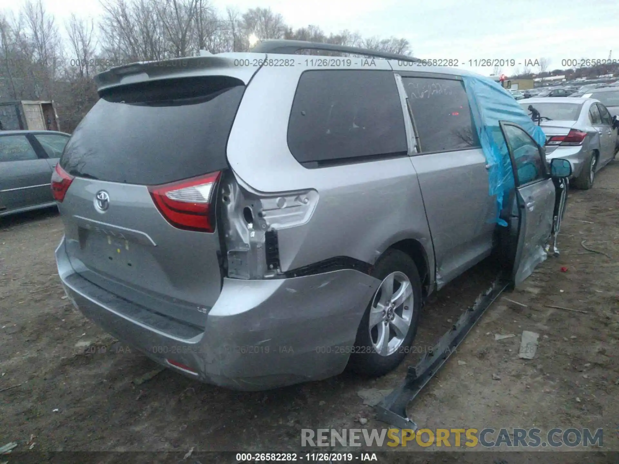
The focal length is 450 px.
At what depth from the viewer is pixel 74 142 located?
2703 mm

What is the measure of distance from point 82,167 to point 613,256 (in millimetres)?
4944

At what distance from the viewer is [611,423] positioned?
2357mm

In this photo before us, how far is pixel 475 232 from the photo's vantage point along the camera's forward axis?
3412 millimetres

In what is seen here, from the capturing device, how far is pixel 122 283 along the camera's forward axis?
245 cm

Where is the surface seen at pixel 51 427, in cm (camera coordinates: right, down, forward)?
(-147, 111, 253)

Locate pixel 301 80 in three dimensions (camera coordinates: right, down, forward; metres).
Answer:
(-0.04, -0.77, 2.24)

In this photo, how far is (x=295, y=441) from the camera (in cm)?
232

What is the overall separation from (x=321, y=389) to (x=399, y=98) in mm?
1870

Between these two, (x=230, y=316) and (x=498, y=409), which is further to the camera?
(x=498, y=409)

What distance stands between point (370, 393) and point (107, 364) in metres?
1.83

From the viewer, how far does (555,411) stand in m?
2.46

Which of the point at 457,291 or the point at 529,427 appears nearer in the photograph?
the point at 529,427

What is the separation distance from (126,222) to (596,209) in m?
6.66

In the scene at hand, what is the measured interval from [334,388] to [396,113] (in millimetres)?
1727

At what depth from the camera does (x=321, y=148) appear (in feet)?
7.25

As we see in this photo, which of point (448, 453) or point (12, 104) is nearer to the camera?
point (448, 453)

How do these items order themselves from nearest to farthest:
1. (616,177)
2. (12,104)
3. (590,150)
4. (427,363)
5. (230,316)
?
1. (230,316)
2. (427,363)
3. (590,150)
4. (616,177)
5. (12,104)

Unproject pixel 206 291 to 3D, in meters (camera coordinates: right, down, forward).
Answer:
(-0.47, 0.27, 2.04)

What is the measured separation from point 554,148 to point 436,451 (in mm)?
6624

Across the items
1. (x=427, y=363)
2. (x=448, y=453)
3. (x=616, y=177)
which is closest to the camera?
(x=448, y=453)

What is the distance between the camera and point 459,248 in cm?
327

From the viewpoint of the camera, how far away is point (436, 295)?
372 centimetres
